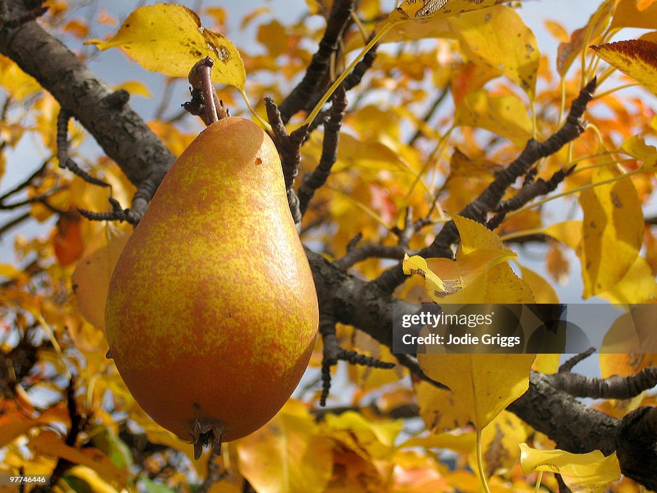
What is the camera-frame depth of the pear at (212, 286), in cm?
38.2
